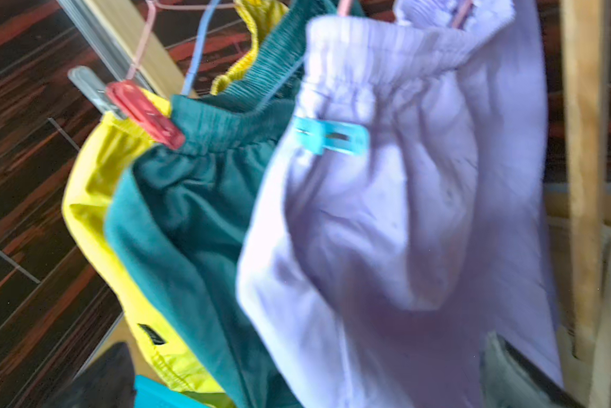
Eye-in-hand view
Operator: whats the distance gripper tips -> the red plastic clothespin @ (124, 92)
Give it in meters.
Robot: Estimated at 0.207 meters.
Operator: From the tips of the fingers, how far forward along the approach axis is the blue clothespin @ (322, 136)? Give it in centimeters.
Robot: The blue clothespin @ (322, 136) is 9.1 centimeters ahead.
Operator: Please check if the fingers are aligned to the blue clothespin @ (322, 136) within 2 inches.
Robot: yes
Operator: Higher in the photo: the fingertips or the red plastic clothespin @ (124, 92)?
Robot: The red plastic clothespin @ (124, 92) is higher in the photo.
